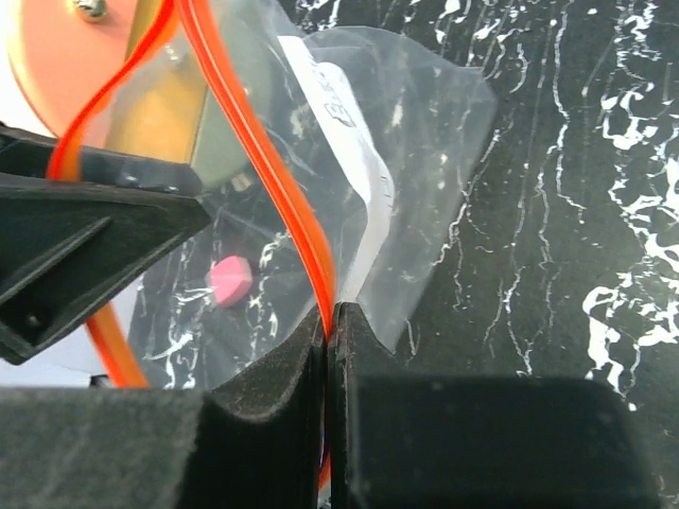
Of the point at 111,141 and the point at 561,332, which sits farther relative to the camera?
the point at 111,141

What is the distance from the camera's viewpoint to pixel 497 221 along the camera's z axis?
0.34 m

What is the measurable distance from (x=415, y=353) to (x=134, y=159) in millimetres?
247

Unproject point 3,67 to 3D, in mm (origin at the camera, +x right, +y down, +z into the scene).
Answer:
(-243, -136, 341)

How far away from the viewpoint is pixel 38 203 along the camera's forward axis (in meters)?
0.16

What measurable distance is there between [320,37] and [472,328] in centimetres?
34.3

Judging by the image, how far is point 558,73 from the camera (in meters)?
0.33

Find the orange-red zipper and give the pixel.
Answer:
(267, 170)

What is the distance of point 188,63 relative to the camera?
0.41 m

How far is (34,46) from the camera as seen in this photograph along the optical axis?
0.33 metres

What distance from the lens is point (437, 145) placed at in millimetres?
372

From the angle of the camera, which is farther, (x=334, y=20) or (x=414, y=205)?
(x=334, y=20)

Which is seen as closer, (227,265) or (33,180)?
(33,180)

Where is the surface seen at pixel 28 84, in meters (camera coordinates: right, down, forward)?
(-0.220, -0.120, 0.331)

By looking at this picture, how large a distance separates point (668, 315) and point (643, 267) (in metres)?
0.03

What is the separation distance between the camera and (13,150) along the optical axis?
0.19 metres

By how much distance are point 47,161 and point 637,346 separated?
12.76 inches

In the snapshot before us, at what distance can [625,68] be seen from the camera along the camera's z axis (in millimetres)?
300
